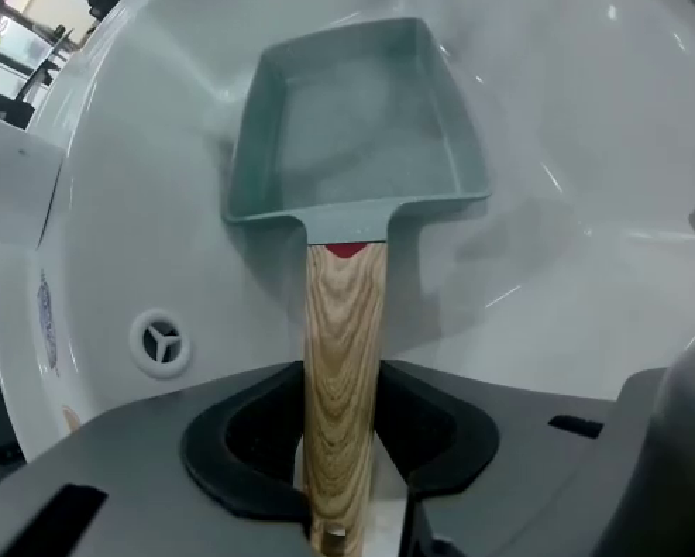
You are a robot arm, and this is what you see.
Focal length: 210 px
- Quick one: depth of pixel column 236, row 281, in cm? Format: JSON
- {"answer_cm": 11.1}
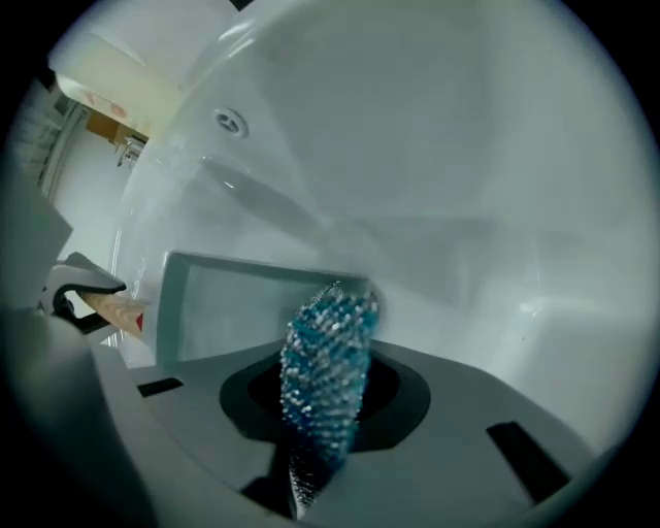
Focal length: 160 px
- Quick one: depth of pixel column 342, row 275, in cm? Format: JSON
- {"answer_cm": 14.6}
